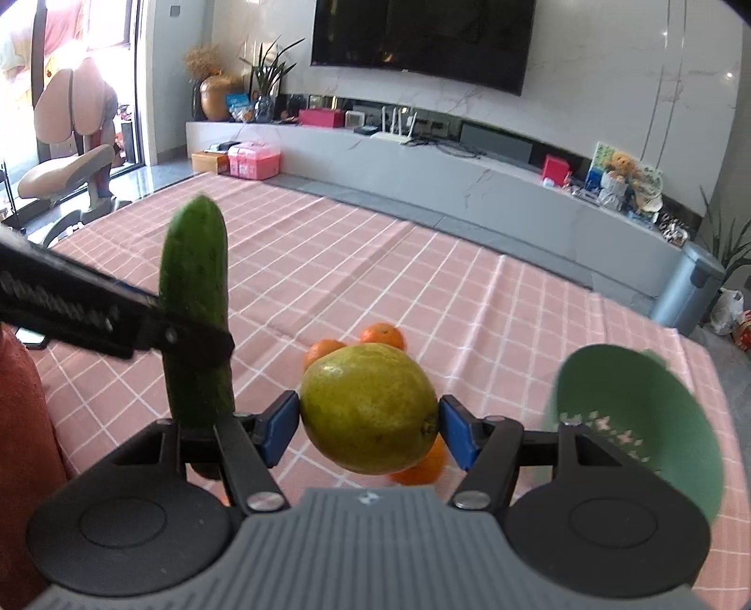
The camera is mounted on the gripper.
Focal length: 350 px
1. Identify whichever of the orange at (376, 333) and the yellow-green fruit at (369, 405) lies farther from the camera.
orange
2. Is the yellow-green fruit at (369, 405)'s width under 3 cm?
No
